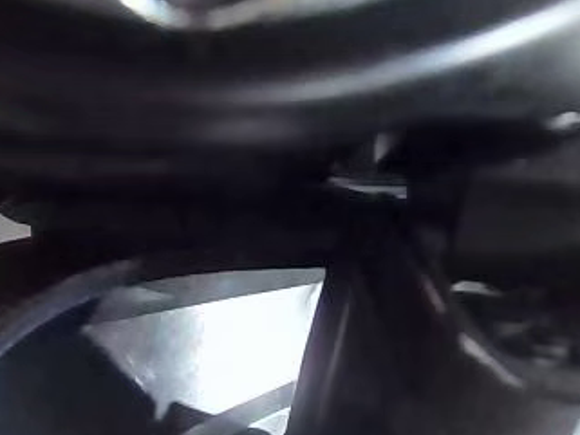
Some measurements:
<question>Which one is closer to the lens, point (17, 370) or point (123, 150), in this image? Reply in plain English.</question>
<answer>Point (123, 150) sits closer.</answer>
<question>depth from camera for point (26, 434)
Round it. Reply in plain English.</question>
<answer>Estimated at 8 centimeters.</answer>
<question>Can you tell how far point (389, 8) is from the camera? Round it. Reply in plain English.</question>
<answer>The depth is 5 centimeters.</answer>
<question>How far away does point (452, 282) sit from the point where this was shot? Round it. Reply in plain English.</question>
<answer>6 centimeters or so.</answer>
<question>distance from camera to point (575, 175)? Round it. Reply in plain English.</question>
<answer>It's roughly 6 centimeters from the lens.</answer>
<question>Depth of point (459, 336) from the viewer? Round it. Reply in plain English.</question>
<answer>Point (459, 336) sits about 5 centimeters away.</answer>
